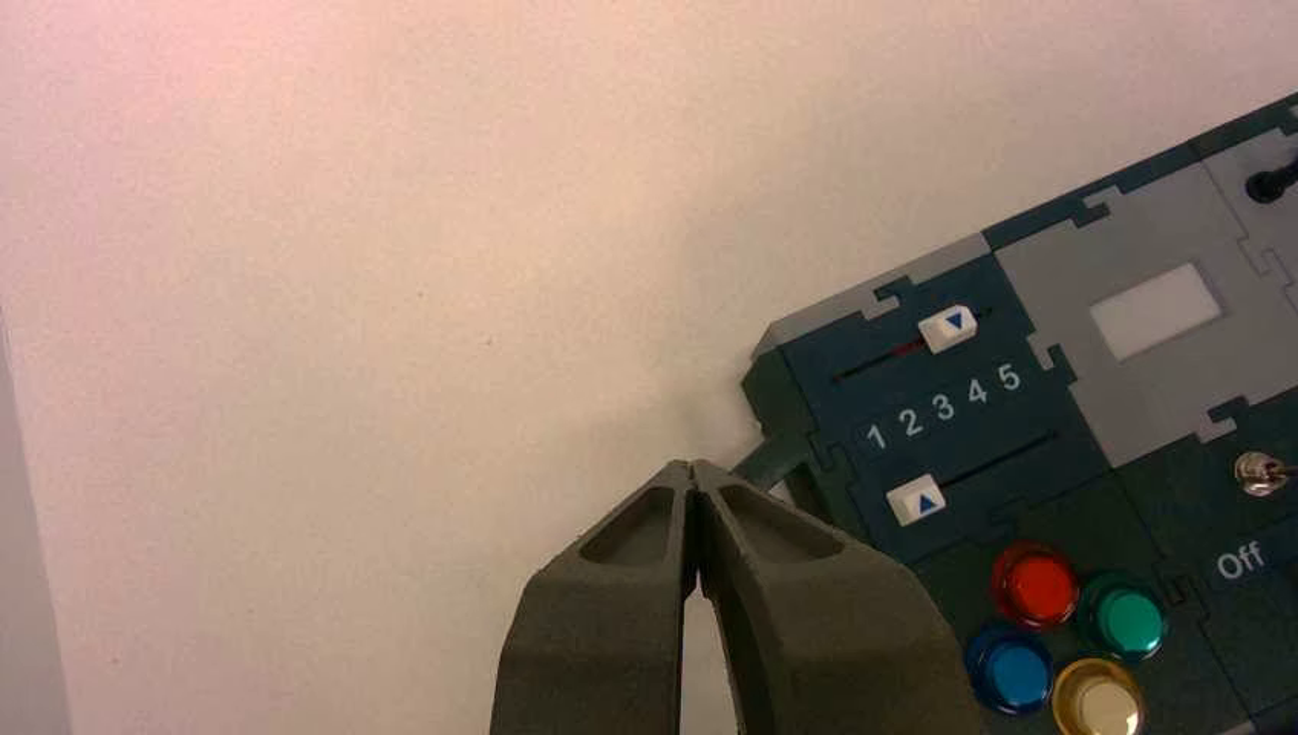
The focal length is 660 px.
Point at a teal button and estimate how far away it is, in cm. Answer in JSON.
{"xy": [1128, 616], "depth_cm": 24.5}
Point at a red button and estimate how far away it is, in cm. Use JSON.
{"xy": [1033, 581], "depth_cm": 24.9}
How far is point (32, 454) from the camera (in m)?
0.381
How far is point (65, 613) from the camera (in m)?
0.365
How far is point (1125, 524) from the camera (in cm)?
25.8
